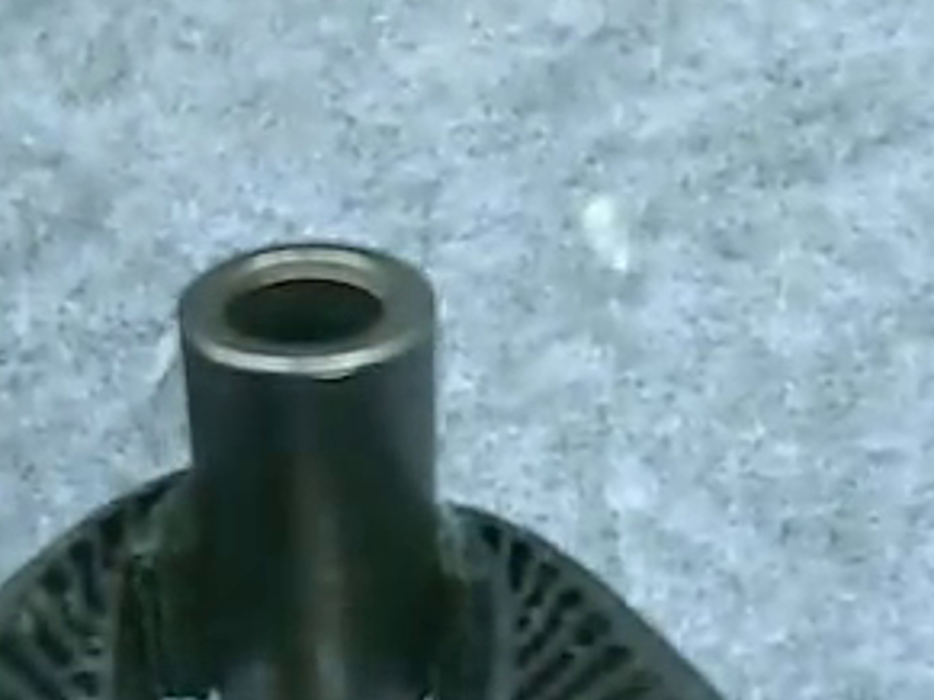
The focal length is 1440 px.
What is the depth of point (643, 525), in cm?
16.5
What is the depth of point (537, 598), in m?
0.111
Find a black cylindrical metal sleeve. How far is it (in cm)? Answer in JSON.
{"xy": [274, 502], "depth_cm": 10.5}
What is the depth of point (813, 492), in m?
0.164
